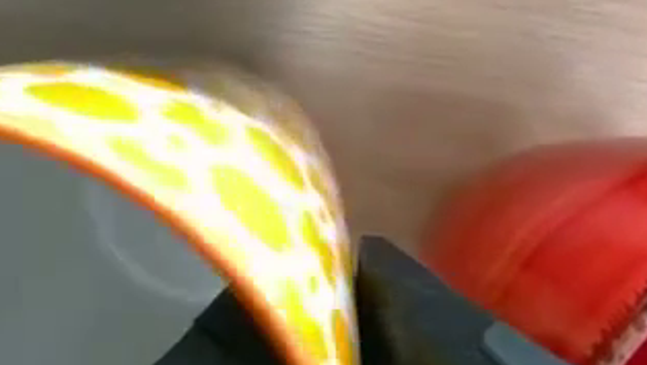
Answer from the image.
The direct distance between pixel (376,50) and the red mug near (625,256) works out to one hundred millimetres.
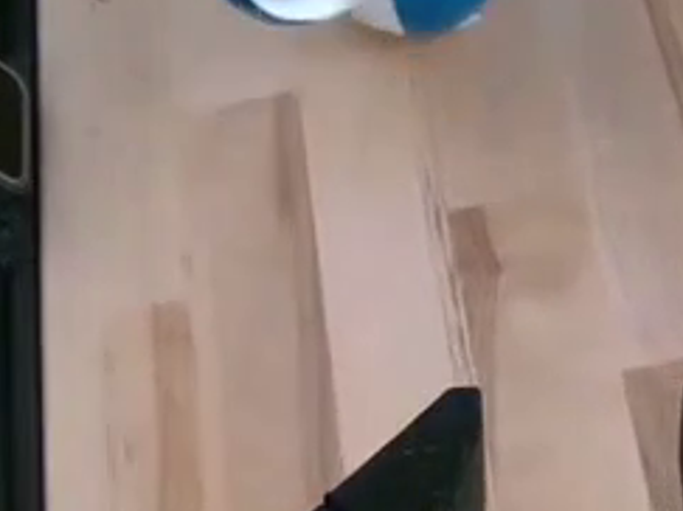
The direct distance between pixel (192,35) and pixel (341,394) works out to one hundred forty-seven millimetres.
